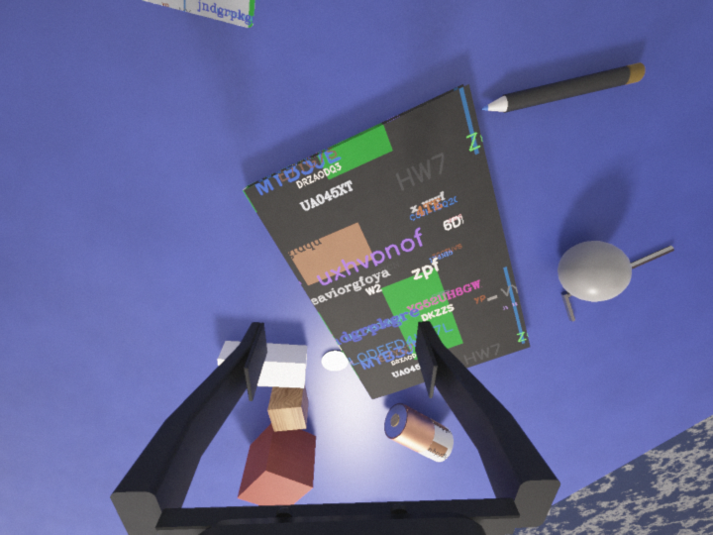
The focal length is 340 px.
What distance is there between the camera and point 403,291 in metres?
0.25

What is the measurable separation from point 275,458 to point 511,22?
1.185 ft

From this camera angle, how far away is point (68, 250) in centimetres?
23.4

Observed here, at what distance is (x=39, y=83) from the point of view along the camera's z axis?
18.6 cm

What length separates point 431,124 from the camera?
195 mm

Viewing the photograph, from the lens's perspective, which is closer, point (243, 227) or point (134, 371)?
point (243, 227)

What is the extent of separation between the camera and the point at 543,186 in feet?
0.75

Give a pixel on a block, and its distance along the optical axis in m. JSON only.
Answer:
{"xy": [277, 364], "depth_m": 0.267}

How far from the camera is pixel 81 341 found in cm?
27.3

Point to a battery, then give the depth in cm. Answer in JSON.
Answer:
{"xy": [418, 432], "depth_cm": 30.5}

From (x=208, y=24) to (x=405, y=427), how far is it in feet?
1.05

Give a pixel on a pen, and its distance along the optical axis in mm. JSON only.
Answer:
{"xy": [568, 88], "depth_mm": 191}

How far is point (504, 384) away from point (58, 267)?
381 mm

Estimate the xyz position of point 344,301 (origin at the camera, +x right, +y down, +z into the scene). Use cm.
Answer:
(-0.9, 2.6, 25.3)

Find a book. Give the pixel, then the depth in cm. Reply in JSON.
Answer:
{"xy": [400, 242], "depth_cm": 23.1}

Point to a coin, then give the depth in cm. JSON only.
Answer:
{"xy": [334, 360], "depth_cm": 29.3}

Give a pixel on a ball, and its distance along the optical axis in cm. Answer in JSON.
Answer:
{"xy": [594, 270], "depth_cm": 22.0}

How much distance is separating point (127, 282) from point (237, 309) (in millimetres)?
80

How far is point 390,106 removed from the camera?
200mm

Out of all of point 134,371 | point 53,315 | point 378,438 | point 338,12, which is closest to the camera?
point 338,12

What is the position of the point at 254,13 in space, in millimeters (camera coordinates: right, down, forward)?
(-53, -133, 175)

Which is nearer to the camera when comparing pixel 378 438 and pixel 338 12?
pixel 338 12

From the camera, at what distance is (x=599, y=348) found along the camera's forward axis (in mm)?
304
